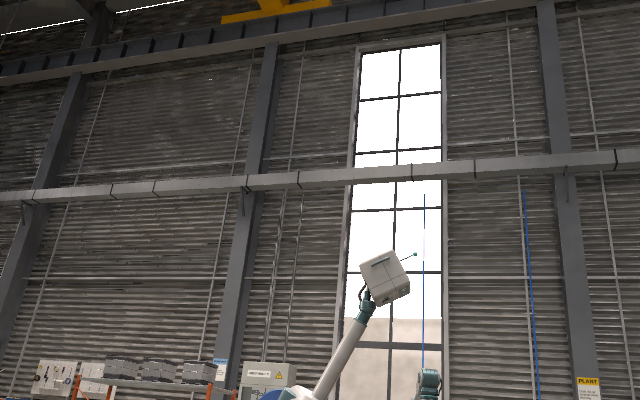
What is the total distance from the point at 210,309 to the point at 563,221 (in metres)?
6.22

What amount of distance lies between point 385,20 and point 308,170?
3.43 m

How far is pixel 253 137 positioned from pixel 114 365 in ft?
18.47

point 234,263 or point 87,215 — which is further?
point 87,215

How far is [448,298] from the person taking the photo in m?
8.47

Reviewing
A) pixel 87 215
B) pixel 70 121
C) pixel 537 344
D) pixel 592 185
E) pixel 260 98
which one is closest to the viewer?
pixel 537 344

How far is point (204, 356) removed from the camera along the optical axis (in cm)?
941.5

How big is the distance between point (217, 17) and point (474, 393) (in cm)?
1036.0

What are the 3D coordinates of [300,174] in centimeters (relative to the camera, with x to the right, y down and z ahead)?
(-35.2, -46.1, 955.6)

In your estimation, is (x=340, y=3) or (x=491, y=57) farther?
(x=340, y=3)

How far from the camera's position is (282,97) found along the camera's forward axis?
1143.8 cm

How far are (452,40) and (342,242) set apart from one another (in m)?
4.77

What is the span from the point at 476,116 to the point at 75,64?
9.87 meters

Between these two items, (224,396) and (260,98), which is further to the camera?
(260,98)

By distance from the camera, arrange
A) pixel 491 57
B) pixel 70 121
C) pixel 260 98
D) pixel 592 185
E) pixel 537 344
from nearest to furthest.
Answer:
pixel 537 344 → pixel 592 185 → pixel 491 57 → pixel 260 98 → pixel 70 121

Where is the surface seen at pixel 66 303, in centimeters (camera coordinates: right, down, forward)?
(-521.4, 212.9, 1088.0)

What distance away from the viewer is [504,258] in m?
8.53

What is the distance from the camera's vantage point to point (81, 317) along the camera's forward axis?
1063.3cm

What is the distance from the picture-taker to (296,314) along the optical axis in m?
9.25

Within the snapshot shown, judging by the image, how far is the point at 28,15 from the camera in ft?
49.12

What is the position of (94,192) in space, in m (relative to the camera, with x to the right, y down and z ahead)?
(-4.660, -0.155, 10.932)

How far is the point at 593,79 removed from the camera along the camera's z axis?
9.42 metres

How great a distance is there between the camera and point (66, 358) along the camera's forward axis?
10.34m
